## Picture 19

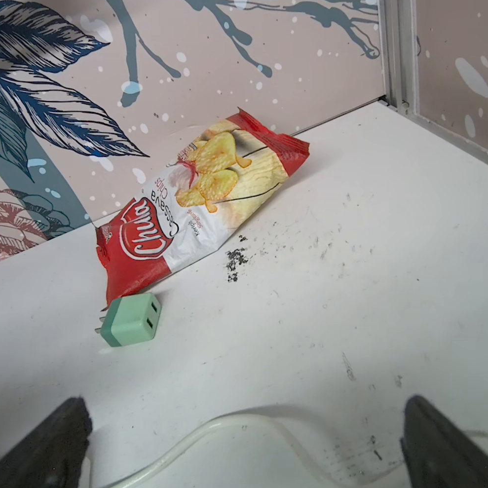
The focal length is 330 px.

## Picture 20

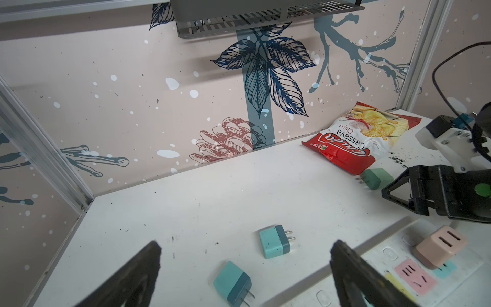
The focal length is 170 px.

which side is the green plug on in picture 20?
right

